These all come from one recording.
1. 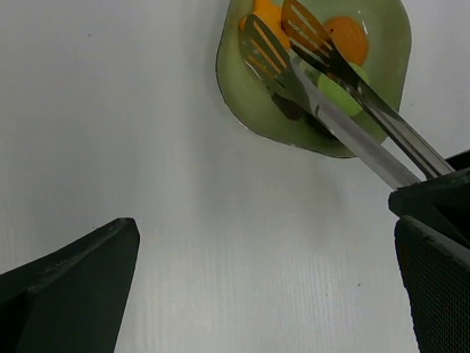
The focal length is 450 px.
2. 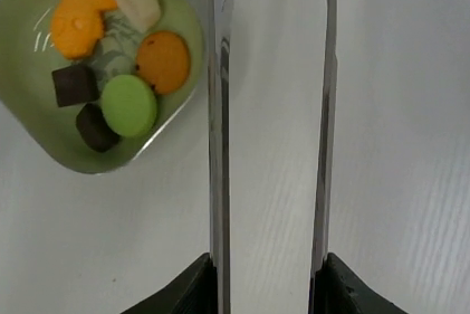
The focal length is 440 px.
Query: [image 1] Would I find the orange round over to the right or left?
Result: Right.
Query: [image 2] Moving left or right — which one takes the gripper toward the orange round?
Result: Left.
